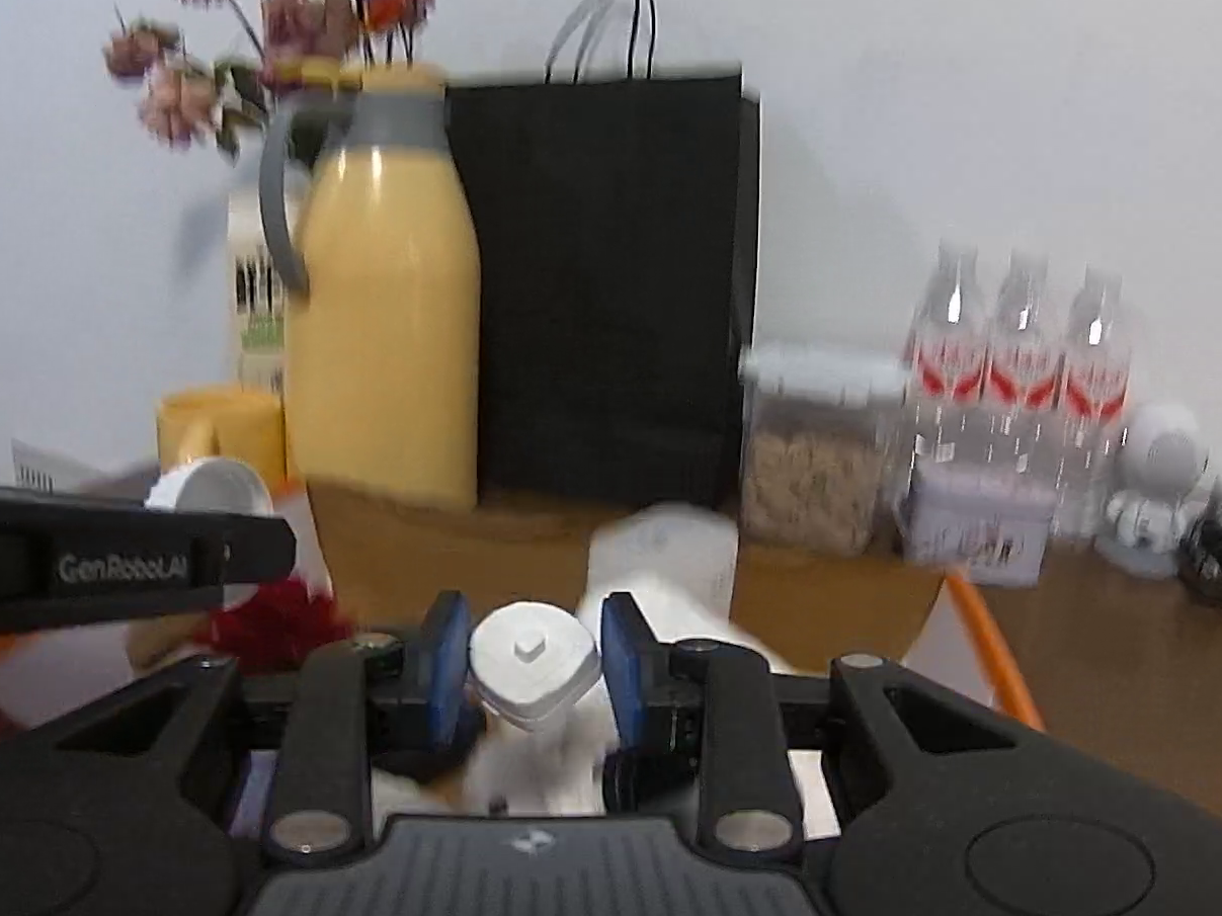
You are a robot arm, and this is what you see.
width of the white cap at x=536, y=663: 0.023 m
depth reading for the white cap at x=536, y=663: 0.133 m
